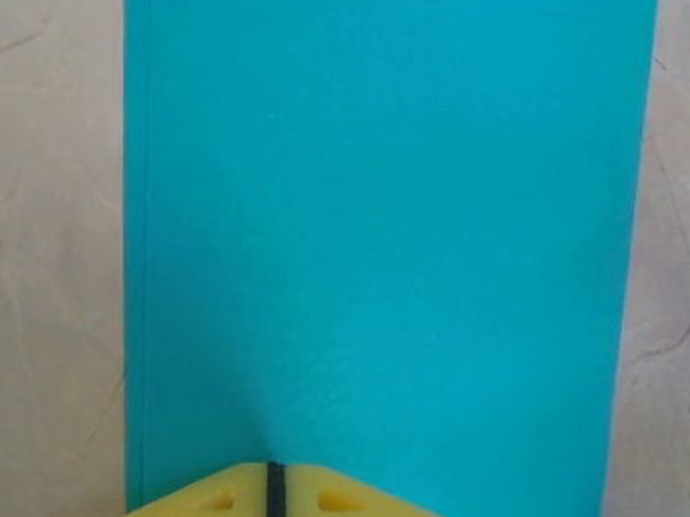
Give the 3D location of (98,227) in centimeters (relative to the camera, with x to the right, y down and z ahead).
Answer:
(-2.7, -0.3, 7.4)

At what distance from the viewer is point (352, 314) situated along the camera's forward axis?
0.100 m

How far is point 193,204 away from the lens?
81mm

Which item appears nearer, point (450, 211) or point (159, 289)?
point (159, 289)

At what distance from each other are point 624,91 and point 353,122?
0.216ft

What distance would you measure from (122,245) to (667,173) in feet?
0.386

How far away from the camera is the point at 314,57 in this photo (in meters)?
0.089

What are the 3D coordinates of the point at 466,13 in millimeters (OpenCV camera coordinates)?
(18, -36, 105)

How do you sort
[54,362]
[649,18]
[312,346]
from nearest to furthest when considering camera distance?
[54,362] → [312,346] → [649,18]

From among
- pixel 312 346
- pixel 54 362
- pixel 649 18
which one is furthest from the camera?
pixel 649 18

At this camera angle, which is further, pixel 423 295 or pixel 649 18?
pixel 649 18

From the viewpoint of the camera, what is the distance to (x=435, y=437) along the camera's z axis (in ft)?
0.379

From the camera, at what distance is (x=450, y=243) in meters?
0.111

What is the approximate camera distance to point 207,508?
7.8cm

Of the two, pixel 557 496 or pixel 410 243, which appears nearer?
pixel 410 243

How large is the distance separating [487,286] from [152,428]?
0.060 meters

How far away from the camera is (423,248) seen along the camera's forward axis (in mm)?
107

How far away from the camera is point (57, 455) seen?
75 mm

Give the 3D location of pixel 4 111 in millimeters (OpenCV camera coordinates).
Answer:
(-34, -15, 66)

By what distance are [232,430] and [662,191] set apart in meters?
0.105

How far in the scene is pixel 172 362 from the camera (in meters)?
0.083

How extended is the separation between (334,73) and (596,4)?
60 millimetres

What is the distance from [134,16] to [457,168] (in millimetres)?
55
